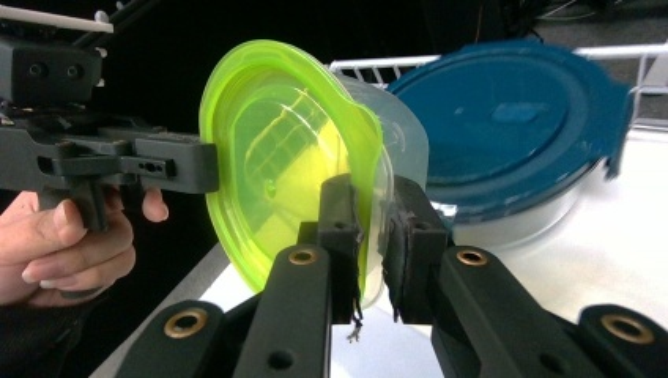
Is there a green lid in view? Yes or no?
yes
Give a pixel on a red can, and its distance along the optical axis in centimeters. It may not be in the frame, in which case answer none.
none
